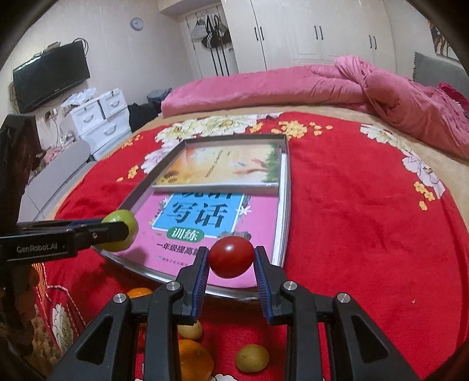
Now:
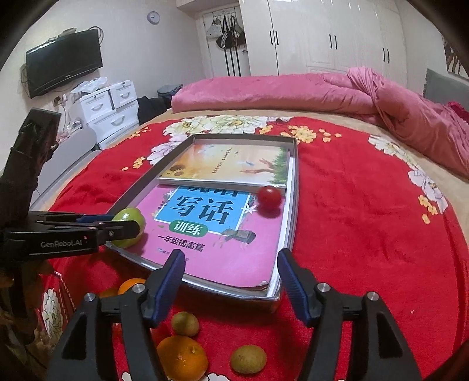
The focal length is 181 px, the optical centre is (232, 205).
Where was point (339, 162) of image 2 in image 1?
[331, 155]
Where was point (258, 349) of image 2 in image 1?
[261, 348]
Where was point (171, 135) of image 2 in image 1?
[162, 142]
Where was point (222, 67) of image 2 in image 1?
[209, 67]
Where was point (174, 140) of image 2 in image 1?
[166, 146]
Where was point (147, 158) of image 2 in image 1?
[140, 167]
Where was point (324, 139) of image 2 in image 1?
[315, 133]
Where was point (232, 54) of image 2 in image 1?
[219, 54]
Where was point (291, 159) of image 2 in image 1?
[283, 155]
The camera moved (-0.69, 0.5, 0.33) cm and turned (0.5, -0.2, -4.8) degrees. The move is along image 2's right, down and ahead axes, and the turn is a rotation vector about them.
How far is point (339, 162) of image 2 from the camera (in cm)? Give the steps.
In image 1: (331, 155)
Lens distortion: too large to triangulate
Estimated depth ≈ 26.6 cm
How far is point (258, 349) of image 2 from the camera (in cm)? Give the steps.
In image 1: (261, 348)
Lens distortion: too large to triangulate
Estimated depth ≈ 9.8 cm
